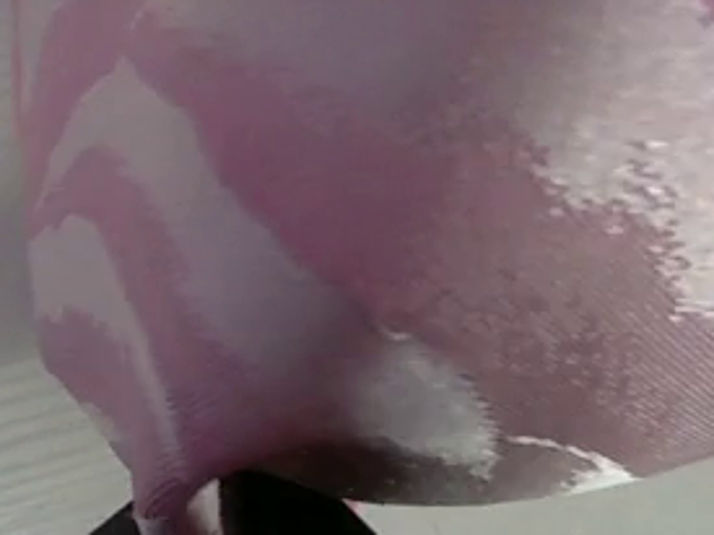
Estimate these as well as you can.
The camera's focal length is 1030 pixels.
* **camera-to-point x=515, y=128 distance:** 8.5 cm
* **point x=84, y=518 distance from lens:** 20.2 cm
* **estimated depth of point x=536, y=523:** 24.1 cm
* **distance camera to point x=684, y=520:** 25.5 cm
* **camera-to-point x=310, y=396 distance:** 9.1 cm
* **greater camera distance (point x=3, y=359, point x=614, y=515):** point x=614, y=515
